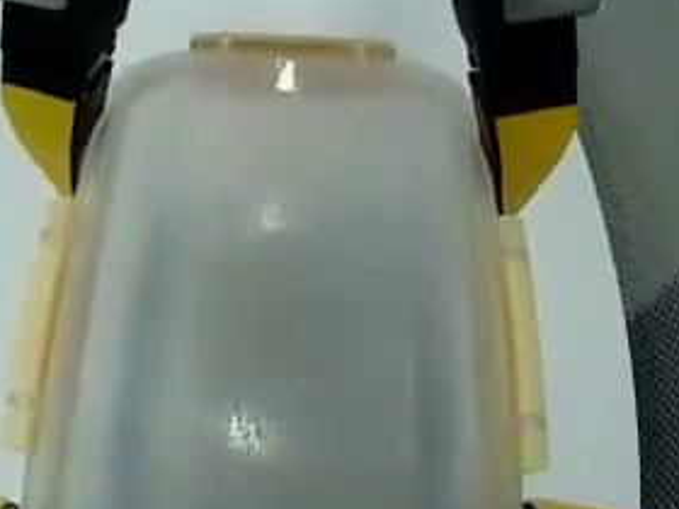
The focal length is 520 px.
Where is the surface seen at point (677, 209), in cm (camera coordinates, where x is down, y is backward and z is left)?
(-2.4, -22.4, -17.6)

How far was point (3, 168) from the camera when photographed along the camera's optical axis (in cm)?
19.4

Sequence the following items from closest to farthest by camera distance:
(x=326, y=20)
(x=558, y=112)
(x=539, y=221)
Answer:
1. (x=558, y=112)
2. (x=539, y=221)
3. (x=326, y=20)

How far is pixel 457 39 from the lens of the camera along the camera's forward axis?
25.7cm

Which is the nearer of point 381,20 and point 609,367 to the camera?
point 609,367

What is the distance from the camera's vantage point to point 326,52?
0.574 ft

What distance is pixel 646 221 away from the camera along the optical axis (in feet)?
0.78

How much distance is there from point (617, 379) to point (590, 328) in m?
0.02

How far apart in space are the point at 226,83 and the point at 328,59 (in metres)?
0.04

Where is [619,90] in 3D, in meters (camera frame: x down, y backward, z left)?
(-0.096, -0.260, -0.167)

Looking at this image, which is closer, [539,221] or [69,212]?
[69,212]

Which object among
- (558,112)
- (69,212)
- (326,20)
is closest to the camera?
(558,112)

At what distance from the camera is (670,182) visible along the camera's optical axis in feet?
0.75

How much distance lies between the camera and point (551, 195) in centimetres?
21.8

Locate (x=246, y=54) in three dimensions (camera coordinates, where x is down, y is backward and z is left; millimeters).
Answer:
(-71, -169, 32)

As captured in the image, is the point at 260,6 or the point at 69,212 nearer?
the point at 69,212

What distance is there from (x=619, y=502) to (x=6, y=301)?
25.1 centimetres

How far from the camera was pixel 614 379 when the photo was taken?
18.2 centimetres

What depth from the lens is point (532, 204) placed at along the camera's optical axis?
21.3cm

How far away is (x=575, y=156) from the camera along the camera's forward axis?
0.759ft

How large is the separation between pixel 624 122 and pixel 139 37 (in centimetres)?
26.9

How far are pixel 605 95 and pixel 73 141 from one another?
280 mm
